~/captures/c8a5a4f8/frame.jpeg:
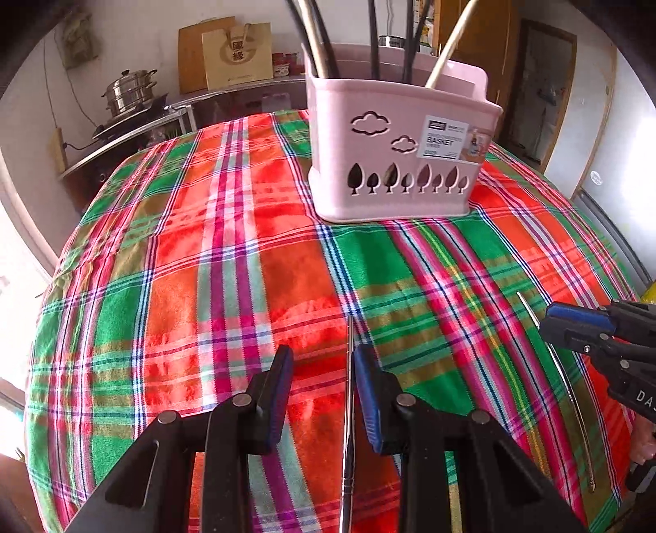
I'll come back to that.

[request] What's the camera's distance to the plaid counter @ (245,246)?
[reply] Somewhere near 6.7 inches.
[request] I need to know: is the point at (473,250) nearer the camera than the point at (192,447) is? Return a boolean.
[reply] false
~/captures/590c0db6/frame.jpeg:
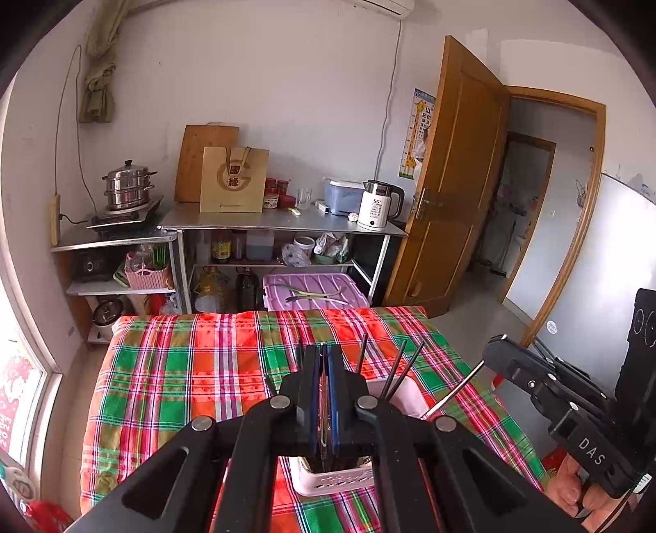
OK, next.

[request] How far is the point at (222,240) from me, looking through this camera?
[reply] Close to 51.0 inches.
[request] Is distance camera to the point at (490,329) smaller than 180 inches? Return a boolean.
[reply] true
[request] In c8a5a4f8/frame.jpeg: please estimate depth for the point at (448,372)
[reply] Its depth is about 4.7 inches.
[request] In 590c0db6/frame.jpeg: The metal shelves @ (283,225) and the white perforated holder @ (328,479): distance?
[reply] It comes to 39.1 inches.
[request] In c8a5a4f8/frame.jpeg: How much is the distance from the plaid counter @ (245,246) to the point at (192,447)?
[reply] My estimate is 5.4 inches.
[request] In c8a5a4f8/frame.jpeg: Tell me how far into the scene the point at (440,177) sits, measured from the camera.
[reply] The depth is 6.8 inches.
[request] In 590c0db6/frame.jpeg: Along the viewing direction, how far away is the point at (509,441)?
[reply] Somewhere near 12.6 inches.
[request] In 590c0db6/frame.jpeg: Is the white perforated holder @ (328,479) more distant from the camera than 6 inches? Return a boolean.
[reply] true
